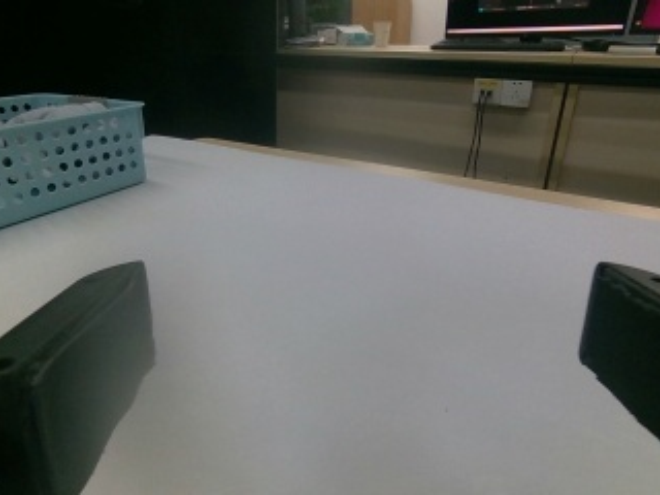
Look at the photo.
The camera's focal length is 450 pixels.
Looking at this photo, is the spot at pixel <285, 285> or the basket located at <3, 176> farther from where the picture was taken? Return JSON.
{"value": "basket located at <3, 176>"}

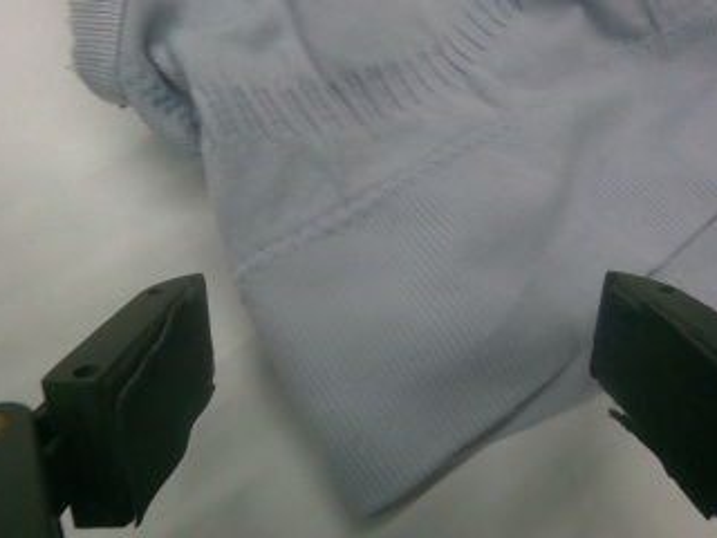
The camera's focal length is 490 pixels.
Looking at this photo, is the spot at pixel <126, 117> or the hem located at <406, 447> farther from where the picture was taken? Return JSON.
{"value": "spot at pixel <126, 117>"}

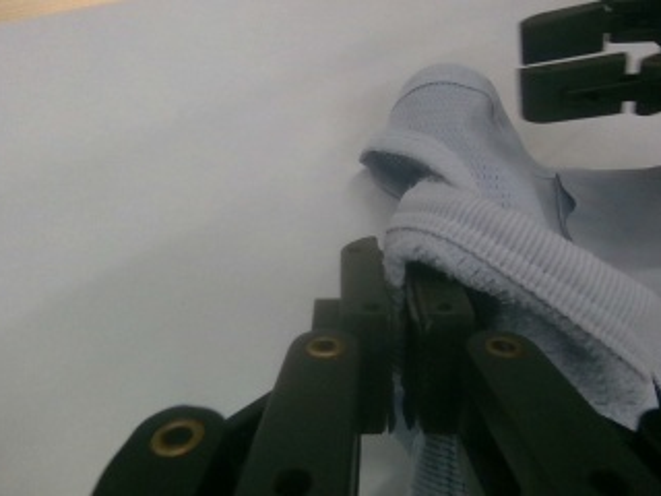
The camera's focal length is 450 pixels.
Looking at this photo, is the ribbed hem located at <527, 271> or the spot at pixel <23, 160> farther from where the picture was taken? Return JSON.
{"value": "spot at pixel <23, 160>"}

